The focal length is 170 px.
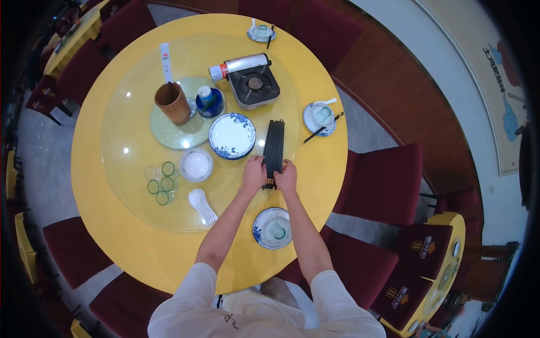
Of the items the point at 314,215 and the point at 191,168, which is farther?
the point at 314,215

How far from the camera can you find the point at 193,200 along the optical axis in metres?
0.56

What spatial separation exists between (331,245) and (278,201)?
1.673ft

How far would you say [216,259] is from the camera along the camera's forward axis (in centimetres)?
36.6

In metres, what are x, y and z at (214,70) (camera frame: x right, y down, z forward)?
(-0.207, -0.371, 0.570)

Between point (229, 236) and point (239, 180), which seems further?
point (239, 180)

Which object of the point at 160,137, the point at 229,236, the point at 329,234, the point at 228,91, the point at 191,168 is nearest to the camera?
the point at 229,236

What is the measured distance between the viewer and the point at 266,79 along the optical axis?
24.42 inches

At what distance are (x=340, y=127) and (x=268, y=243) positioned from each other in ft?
1.92

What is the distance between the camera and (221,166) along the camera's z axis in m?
0.64

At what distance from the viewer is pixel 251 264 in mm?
601

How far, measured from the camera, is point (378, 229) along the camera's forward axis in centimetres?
154.6

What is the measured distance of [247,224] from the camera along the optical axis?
622mm

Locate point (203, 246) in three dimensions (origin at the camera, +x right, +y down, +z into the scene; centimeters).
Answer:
(-16.2, 19.9, 38.2)

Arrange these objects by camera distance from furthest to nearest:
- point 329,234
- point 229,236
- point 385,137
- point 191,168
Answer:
1. point 385,137
2. point 329,234
3. point 191,168
4. point 229,236

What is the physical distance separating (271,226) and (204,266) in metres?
0.32

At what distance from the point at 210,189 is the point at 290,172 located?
0.30 metres

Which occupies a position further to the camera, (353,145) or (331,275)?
(353,145)

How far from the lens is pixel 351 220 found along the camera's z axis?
1.50m

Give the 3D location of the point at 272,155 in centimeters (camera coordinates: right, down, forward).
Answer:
(1.7, -4.2, 64.7)

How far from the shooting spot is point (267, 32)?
0.74m

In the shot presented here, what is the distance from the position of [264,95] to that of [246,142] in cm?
18.6

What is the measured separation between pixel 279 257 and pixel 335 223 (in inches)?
41.12
